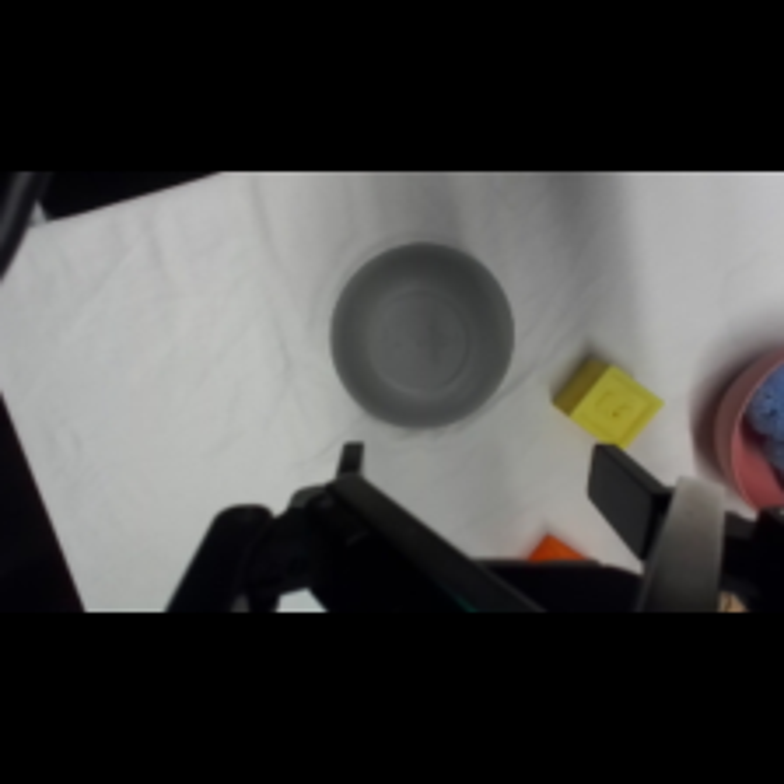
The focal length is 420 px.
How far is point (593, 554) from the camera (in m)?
0.427
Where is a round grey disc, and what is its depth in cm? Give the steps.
Pixel: (421, 334)
Endpoints: (358, 399), (487, 270)
Apparent size = sqrt((487 - 358)**2 + (399 - 270)**2) = 182 px
Physical size ~ 16.2 cm
Distance = focal length * physical size / apparent size = 420 * 16.2 / 182 = 37.4 cm
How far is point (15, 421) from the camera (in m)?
0.454
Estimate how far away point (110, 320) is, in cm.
42.7
